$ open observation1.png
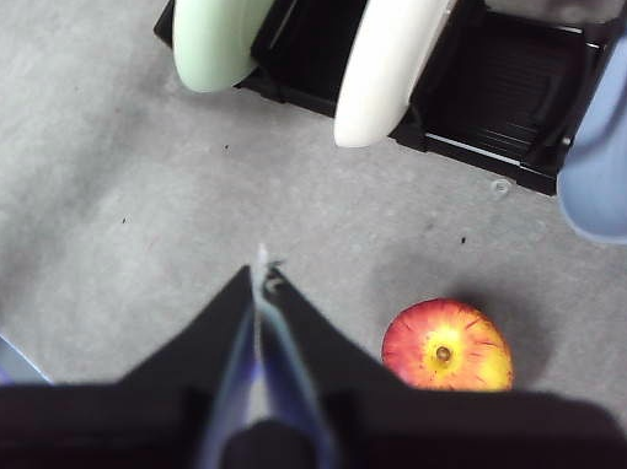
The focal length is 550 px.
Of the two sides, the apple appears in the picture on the right.
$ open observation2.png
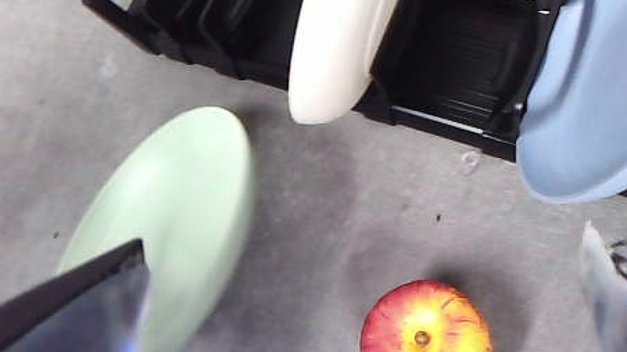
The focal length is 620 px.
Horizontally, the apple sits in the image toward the right.
